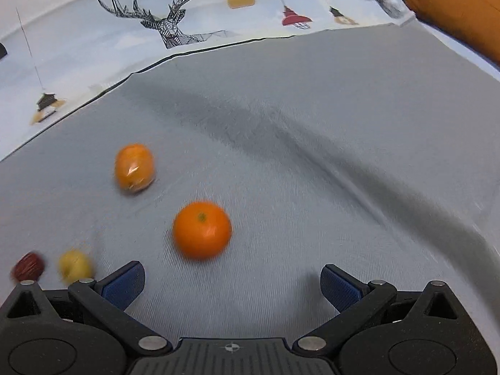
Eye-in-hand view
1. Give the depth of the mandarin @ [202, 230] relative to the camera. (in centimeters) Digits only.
15.5
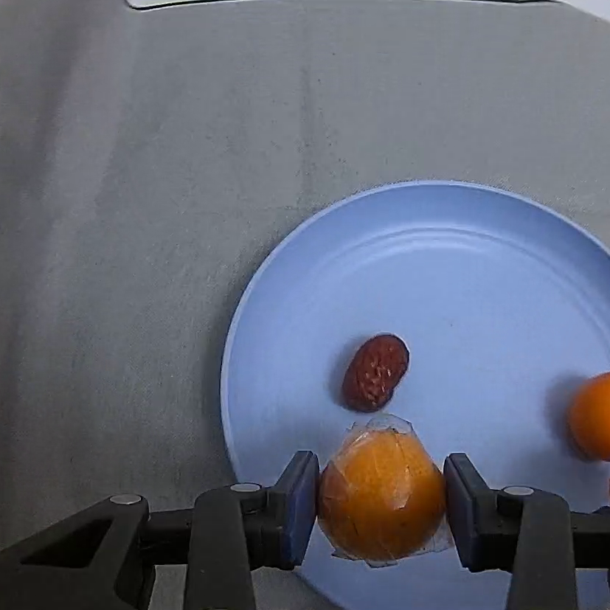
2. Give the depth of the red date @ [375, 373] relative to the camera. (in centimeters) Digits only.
21.3
